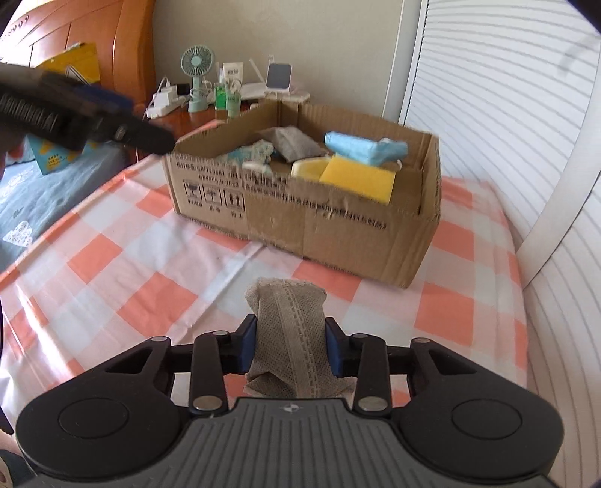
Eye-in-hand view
Operator: For this image, determine the depth of point [369, 272].
[A] 379 mm [B] 230 mm
Robot: [B]
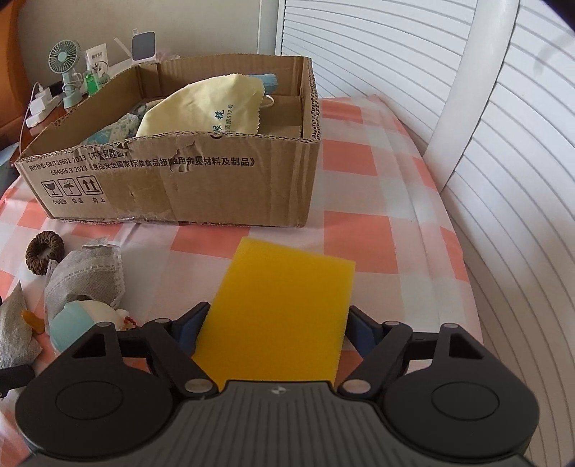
Operator: For this image, determine the depth of point [74, 142].
[A] 22 mm [B] 99 mm [C] 46 mm [D] 210 mm
Robot: [D]
